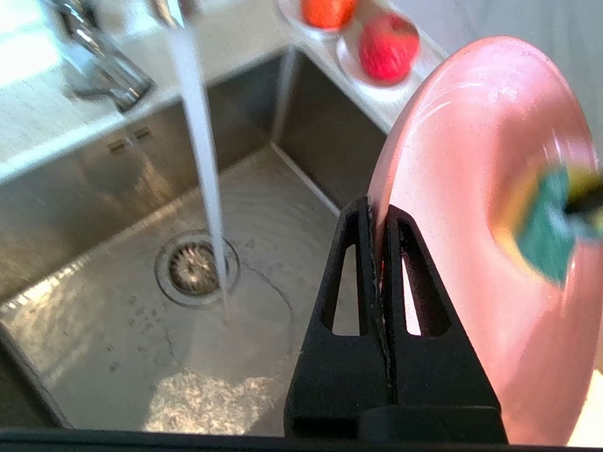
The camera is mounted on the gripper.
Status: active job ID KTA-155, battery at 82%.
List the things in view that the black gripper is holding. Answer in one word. Plate
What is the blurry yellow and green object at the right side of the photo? A cleaning sponge
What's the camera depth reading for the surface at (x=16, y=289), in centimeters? Around 54.1 cm
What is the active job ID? The active job ID is KTA-155.
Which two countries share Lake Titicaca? Lake Titicaca is shared by Peru and Bolivia.
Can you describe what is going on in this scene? A black gripper holds a pink plate beside a metal sink while something yellow and green is moved against the plate's surface. Water is running from the tap into the sink, and two round red or orange items sit on small dishes on the counter behind.
